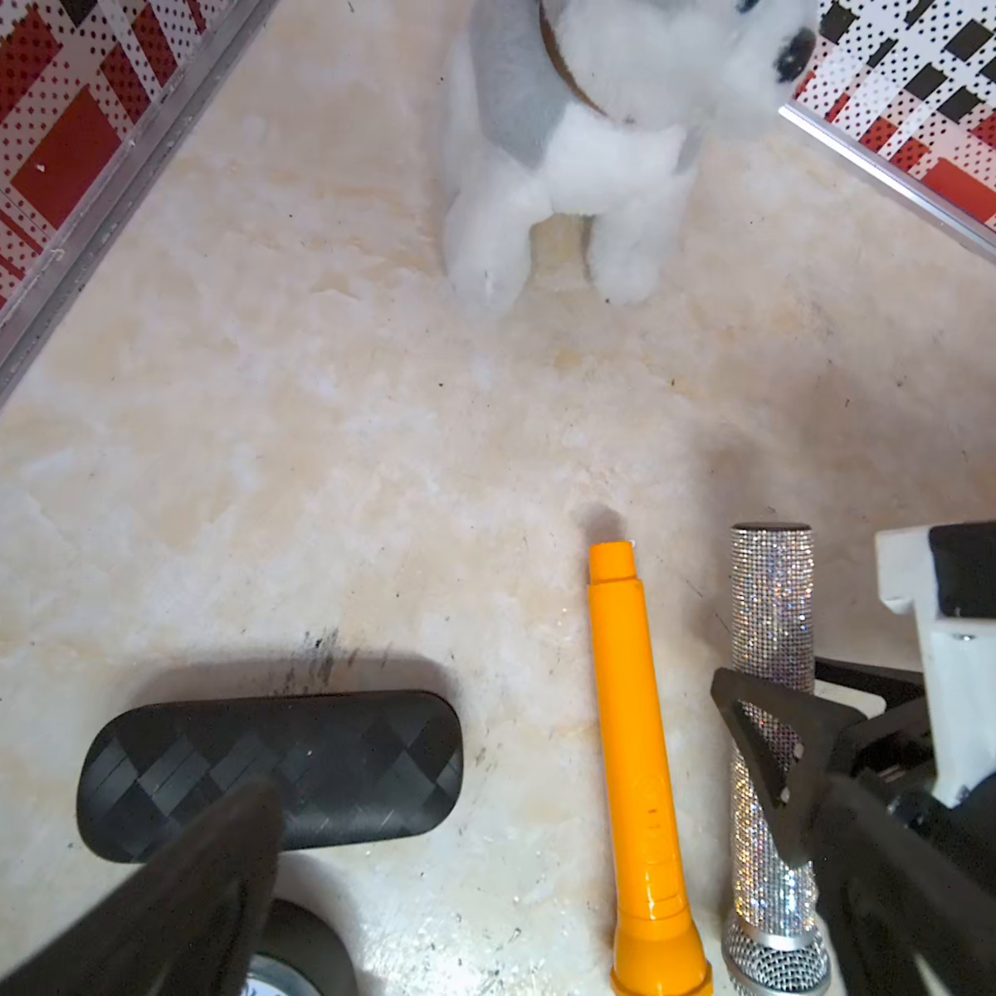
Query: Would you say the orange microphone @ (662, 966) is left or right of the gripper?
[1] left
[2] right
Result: 2
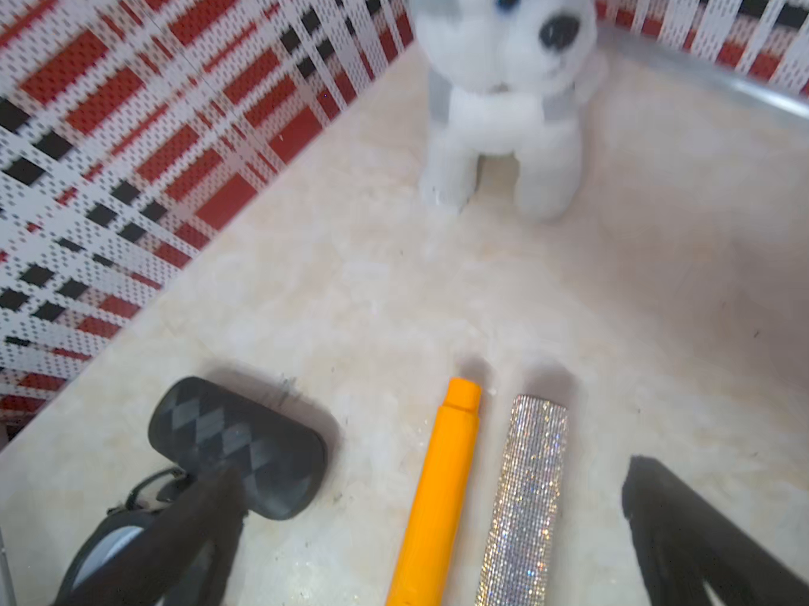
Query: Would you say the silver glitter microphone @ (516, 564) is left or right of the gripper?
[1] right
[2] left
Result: 1
